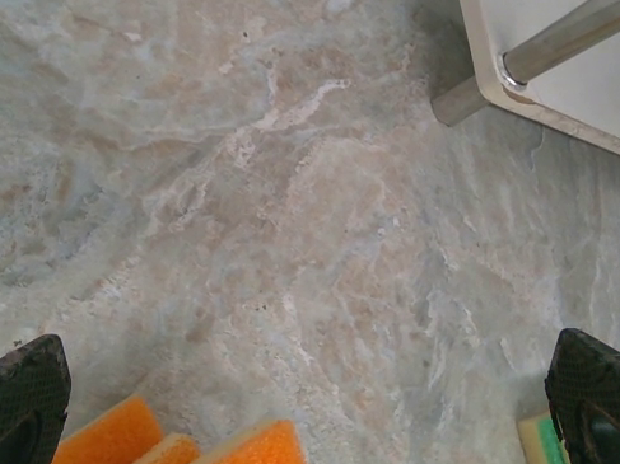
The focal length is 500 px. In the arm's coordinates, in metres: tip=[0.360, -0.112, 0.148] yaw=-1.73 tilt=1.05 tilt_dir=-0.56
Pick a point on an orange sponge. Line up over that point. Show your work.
Orange sponge: pixel (97, 453)
Going straight down, the gripper lands at: (114, 393)
Gap right in the picture ≈ -0.008 m
Gap up in the picture ≈ -0.021 m
Picture right, in the arm's axes = (cos(yaw), sin(yaw)) = (cos(-1.73), sin(-1.73)) = (-0.159, -0.987)
Picture up, in the arm's axes = (-sin(yaw), cos(yaw)) = (0.987, -0.159)
Move = gap right × picture right + gap up × picture up = -0.008 × (-0.159, -0.987) + (-0.021) × (0.987, -0.159) = (-0.019, 0.011) m
Goal = tip + move = (0.360, -0.112) + (-0.019, 0.011) = (0.341, -0.101) m
Distance to move = √((-0.019)² + 0.011²) = 0.022 m
Lined up to begin with (within 0.02 m)? 0.022 ≥ 0.02, so no
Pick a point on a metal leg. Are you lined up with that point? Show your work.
Metal leg: pixel (457, 103)
Going straight down, the gripper lands at: (114, 393)
Gap right in the picture ≈ 0.214 m
Gap up in the picture ≈ 0.208 m
Picture right, in the arm's axes = (cos(yaw), sin(yaw)) = (cos(-1.73), sin(-1.73)) = (-0.159, -0.987)
Picture up, in the arm's axes = (-sin(yaw), cos(yaw)) = (0.987, -0.159)
Move = gap right × picture right + gap up × picture up = 0.214 × (-0.159, -0.987) + 0.208 × (0.987, -0.159) = (0.171, -0.244) m
Goal = tip + move = (0.360, -0.112) + (0.171, -0.244) = (0.531, -0.356) m
Distance to move = √(0.171² + (-0.244)²) = 0.298 m
Lined up (within 0.02 m)? 0.298 ≥ 0.02, so no
